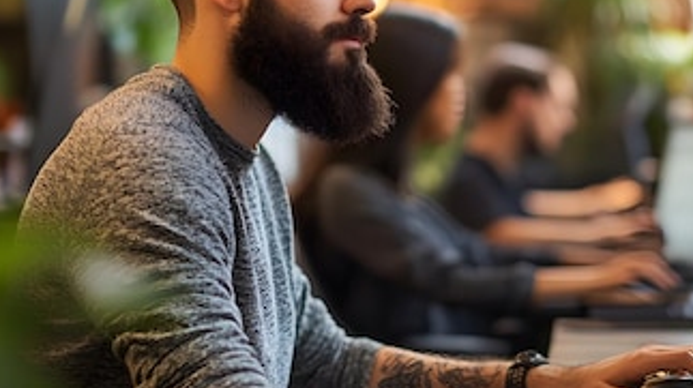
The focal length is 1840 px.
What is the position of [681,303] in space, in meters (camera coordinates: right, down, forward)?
(0.64, 0.21, 3.51)

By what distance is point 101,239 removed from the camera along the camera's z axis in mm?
1734

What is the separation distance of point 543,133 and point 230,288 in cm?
415

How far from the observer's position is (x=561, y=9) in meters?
7.78

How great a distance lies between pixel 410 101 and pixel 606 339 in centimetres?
104

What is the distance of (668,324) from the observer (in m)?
3.13

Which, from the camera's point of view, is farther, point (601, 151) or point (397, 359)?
point (601, 151)

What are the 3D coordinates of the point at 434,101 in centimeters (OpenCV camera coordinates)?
(19, -20, 399)

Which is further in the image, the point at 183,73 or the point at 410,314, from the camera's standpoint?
the point at 410,314

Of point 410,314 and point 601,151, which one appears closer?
point 410,314

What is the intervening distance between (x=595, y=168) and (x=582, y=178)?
0.10m

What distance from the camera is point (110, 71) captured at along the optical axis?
818 cm

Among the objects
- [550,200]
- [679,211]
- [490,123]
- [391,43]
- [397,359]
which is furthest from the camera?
[550,200]

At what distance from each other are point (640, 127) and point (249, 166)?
562cm

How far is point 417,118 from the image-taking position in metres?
3.92

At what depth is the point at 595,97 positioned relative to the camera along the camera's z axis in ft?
25.1

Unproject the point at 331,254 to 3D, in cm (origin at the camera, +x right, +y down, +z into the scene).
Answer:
(-3, 13, 387)

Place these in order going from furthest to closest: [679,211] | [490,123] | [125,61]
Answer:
1. [125,61]
2. [490,123]
3. [679,211]

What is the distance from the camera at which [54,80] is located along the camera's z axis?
466 cm

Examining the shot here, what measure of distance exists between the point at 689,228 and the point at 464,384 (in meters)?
2.57

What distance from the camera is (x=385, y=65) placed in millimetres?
3807

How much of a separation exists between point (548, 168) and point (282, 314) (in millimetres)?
5293

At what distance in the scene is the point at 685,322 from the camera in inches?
123
